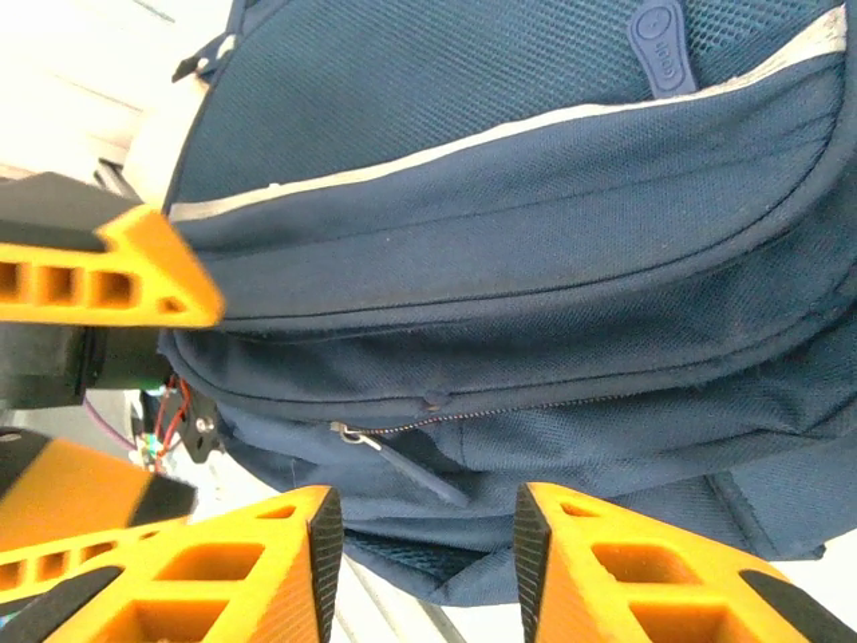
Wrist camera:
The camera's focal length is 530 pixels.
vertical distance from gripper axis to the bag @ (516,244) (end-effector frame)? (in m) Number only. Use signs: + is down. -> -0.028
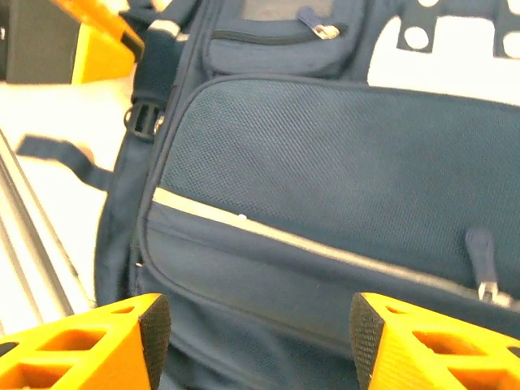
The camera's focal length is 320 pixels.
vertical distance from gripper axis to the dark rubbery zip puller @ (307,16) (end-effector frame)? (in m) Number only. Use signs: + is down. -> -0.084
